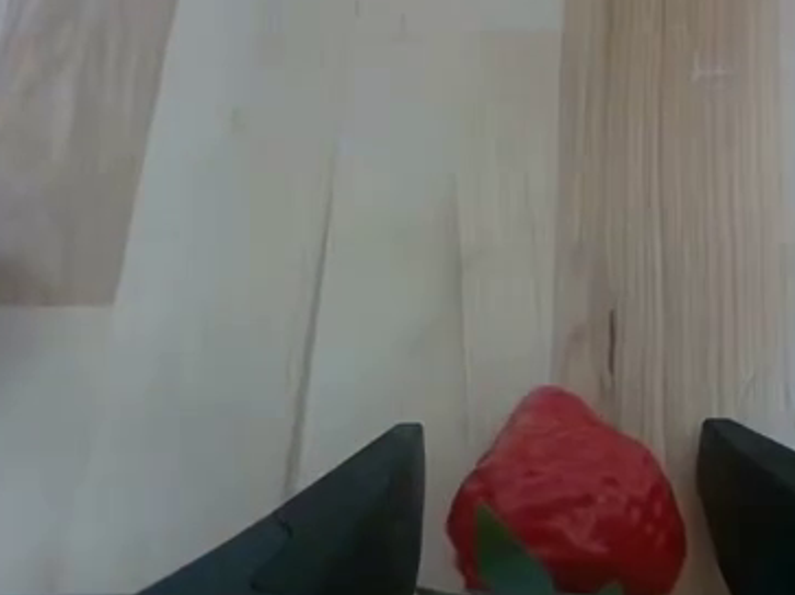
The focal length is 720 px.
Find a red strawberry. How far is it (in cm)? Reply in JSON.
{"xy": [570, 482], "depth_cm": 9.4}
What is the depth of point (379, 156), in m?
0.140
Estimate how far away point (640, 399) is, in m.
0.118
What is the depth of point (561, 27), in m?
0.141
